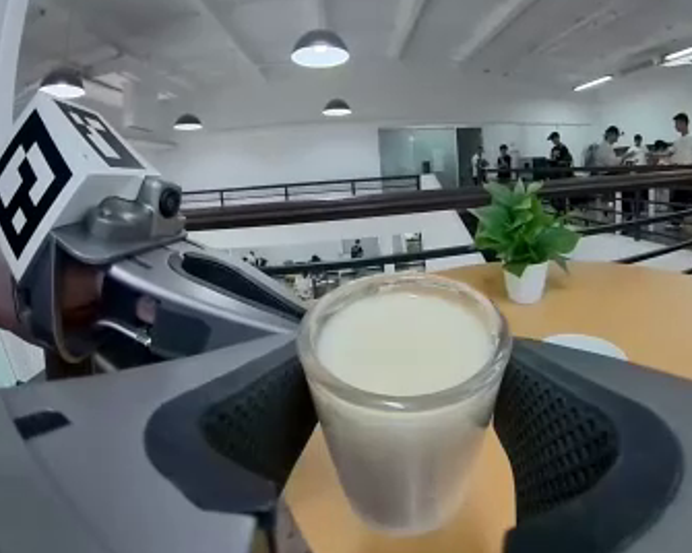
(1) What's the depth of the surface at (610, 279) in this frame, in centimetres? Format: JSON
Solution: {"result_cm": 63.5}
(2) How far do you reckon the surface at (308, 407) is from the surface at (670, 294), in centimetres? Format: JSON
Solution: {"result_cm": 82.4}
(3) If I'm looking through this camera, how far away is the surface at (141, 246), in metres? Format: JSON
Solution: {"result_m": 0.160}
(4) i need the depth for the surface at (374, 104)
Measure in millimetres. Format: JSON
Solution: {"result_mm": 5023}
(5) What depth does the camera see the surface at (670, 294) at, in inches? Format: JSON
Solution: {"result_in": 19.2}
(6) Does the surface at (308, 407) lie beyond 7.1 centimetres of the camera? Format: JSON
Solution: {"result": true}
